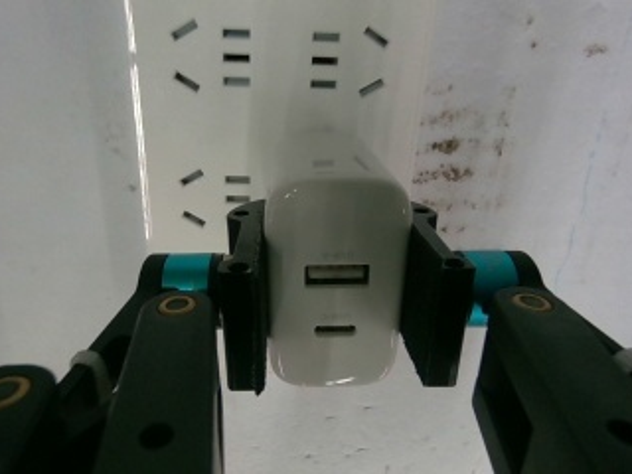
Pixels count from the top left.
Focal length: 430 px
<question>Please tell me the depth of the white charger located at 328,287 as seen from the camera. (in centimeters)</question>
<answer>9.9 centimeters</answer>
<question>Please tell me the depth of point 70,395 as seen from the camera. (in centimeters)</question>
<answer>6.2 centimeters</answer>
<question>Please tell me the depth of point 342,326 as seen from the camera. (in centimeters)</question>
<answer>10.3 centimeters</answer>
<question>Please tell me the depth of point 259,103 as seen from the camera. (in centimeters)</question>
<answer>12.4 centimeters</answer>
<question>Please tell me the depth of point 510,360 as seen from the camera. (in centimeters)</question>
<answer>7.0 centimeters</answer>
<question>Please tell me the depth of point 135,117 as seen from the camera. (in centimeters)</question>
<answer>14.8 centimeters</answer>
